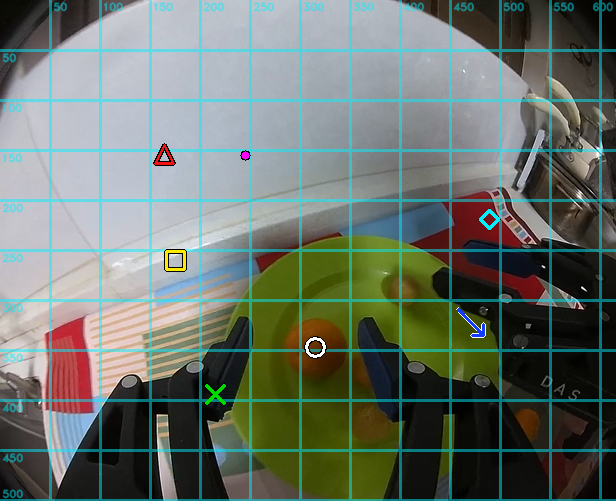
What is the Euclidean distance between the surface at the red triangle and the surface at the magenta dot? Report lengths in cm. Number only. 6.2
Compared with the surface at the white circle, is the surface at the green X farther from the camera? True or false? False
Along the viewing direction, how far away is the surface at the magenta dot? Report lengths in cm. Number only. 16.3
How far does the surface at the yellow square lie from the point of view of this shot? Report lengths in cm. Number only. 18.6
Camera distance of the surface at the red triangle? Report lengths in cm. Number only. 13.3
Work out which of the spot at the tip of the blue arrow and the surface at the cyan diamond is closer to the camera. spot at the tip of the blue arrow
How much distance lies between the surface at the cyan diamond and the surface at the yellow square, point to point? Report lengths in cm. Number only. 39.7
